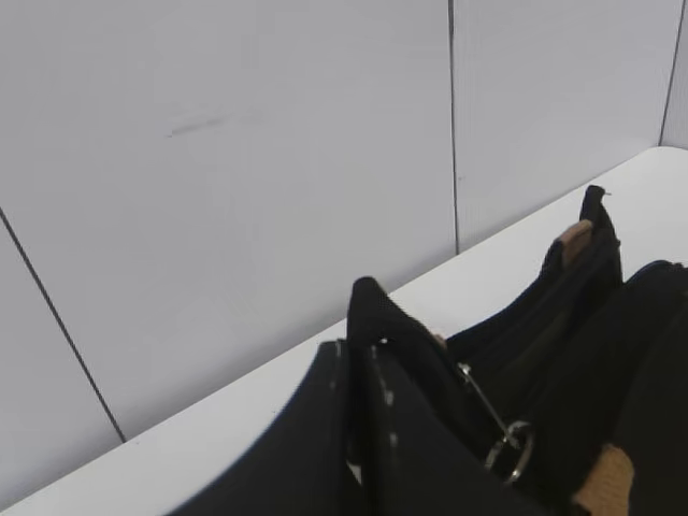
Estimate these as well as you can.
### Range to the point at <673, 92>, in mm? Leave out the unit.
778

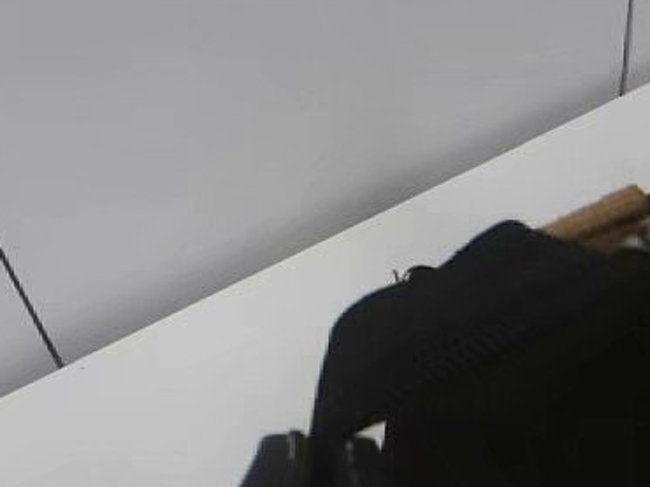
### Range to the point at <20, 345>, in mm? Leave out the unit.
446

